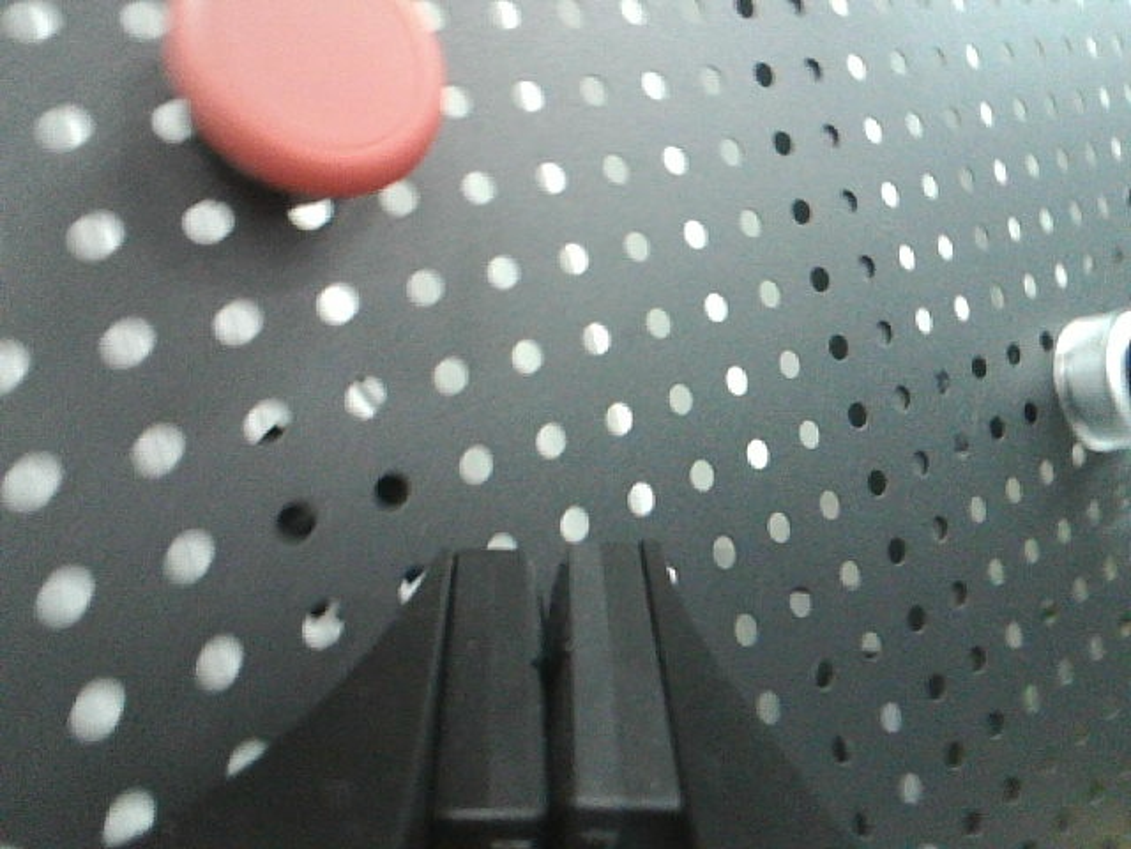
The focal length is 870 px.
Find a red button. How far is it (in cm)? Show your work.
Position in the image: (311, 92)
Edges: (186, 98), (439, 98)
Size in the image = 439 - 186 = 253 px
Real size ≈ 3.5 cm
Depth = focal length × real size / size in the image = 870 × 3.5 / 253 = 12.0 cm
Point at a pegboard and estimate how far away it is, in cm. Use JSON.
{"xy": [720, 283], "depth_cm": 18.4}
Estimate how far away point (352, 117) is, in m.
0.124
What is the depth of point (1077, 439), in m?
0.247
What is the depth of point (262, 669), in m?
0.130
